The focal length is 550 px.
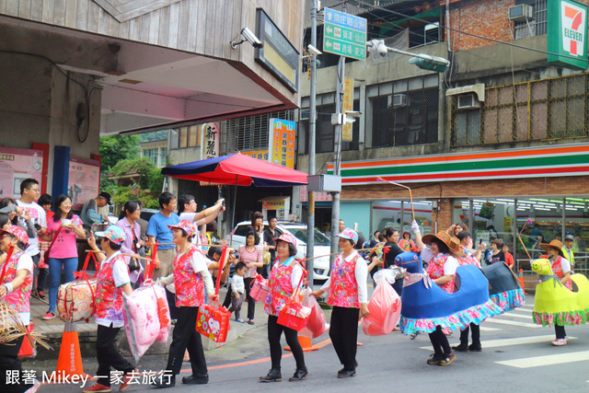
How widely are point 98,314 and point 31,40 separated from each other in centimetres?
545

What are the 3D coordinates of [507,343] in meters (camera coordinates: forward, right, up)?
(8.37, 3.23, -2.24)

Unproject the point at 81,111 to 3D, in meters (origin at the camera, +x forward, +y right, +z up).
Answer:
(10.14, -3.92, 1.56)

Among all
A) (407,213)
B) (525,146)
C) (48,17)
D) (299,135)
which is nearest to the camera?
(48,17)

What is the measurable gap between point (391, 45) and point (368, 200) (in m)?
6.73

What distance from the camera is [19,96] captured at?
29.3ft

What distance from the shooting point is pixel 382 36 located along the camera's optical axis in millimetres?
24359

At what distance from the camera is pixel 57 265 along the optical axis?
24.0 feet

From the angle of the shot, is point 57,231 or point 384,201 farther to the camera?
point 384,201

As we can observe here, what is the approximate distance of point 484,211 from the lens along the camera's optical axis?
19484mm

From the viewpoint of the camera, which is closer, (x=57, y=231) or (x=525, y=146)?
(x=57, y=231)

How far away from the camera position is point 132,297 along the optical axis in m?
5.10

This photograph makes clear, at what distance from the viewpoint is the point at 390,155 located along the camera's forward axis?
22.6 meters

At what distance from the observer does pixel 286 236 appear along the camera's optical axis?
6164 mm

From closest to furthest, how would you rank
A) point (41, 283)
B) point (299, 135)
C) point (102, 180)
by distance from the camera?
point (41, 283) < point (299, 135) < point (102, 180)

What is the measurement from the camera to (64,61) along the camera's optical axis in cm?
928

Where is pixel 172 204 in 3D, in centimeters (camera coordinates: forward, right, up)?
(745, -165, -11)

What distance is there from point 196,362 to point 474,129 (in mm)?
16498

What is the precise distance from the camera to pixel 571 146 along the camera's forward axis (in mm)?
17016

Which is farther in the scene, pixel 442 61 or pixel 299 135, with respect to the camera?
pixel 299 135

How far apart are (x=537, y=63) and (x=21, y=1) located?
1641 centimetres

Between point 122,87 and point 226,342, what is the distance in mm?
6448

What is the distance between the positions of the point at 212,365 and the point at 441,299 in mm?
2900
